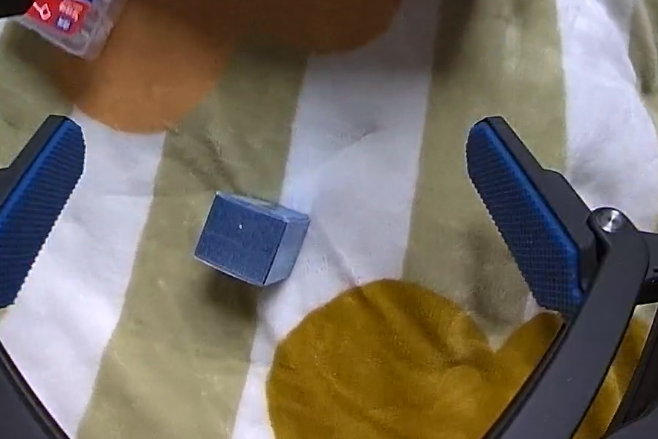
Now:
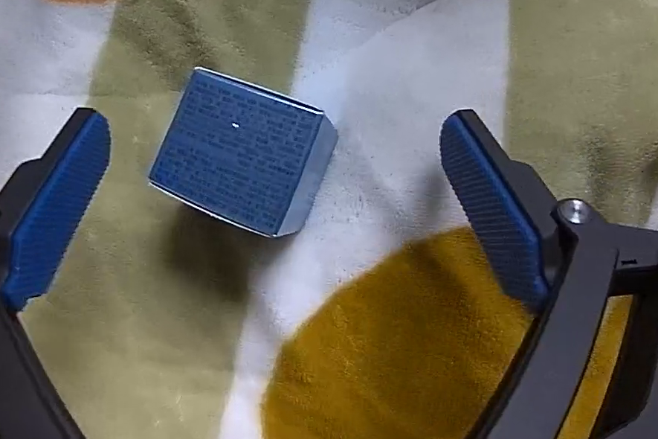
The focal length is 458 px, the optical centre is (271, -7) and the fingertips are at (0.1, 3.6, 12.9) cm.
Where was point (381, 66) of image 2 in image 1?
[337, 176]
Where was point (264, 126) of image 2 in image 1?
[256, 227]
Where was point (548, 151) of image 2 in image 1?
[437, 238]
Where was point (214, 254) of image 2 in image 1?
[237, 294]
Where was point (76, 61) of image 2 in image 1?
[142, 173]
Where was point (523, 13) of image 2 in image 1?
[431, 143]
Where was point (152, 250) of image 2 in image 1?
[199, 290]
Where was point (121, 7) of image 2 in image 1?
[169, 137]
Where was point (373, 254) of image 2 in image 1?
[331, 292]
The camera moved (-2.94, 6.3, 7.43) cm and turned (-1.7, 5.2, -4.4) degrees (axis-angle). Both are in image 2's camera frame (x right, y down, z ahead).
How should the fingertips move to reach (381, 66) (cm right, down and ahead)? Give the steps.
Same point in image 1: (337, 176)
Lens distortion: small
Corrected for the turn = (337, 176) rotated by (1.7, -5.2, 4.4) degrees = (281, 162)
Shift in x = 281 − 381 = -100 px
Pixels from centre = 281 − 271 = 10 px
Depth = (focal length × move right − pixels from centre × move ahead) ÷ shift = (458 × (-2.94) − 10 × 7.43) ÷ (-100) = (-1346.52 − 74.3) ÷ (-100) = -1420.82 ÷ (-100) = 14.2 cm
Right of the camera = (x − centre x) × depth ÷ focal length = (381 − 271) × 14.2 ÷ 458 = 3.4 cm
Down from the camera = (y − centre y) × depth ÷ focal length = (66 − (-7)) × 14.2 ÷ 458 = 2.3 cm
Offset = (right, down, depth) − fingertips = (3.4, 2.3, 14.2) − (0.1, 3.6, 12.9) = (3.3, -1.3, 1.3) cm
Between the fingers? no
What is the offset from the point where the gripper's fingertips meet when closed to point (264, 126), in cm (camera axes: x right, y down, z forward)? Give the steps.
Same point in image 1: (256, 227)
Lens distortion: too large to triangulate
Depth by eye ≈ 10.9 cm
Right of the camera = (x − centre x) × depth ÷ focal length = (264 − 271) × 10.9 ÷ 458 = -0.2 cm
Down from the camera = (y − centre y) × depth ÷ focal length = (126 − (-7)) × 10.9 ÷ 458 = 3.2 cm
Offset = (right, down, depth) − fingertips = (-0.2, 3.2, 10.9) − (0.1, 3.6, 12.9) = (-0.3, -0.4, -2.0) cm
Between the fingers? yes
